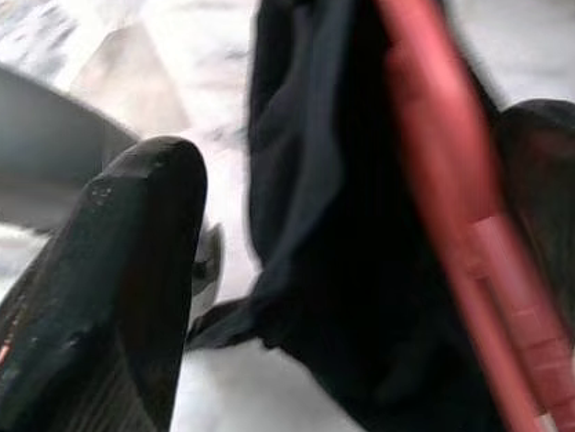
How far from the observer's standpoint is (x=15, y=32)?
127.0cm

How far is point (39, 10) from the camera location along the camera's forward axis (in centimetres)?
129.8

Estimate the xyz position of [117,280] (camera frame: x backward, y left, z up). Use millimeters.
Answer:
(-62, 18, -7)

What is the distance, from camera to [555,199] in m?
0.076

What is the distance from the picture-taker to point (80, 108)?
383 millimetres

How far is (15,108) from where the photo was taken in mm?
342

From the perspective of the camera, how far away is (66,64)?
1.191 metres

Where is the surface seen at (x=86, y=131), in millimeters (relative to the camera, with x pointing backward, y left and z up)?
(-379, 134, 57)

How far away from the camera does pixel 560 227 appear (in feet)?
0.249

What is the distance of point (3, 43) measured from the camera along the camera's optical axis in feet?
4.124

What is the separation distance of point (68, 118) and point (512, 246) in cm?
33.6

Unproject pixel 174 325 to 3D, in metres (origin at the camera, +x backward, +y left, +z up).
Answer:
(-0.076, 0.015, -0.014)

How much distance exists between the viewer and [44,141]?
352 mm
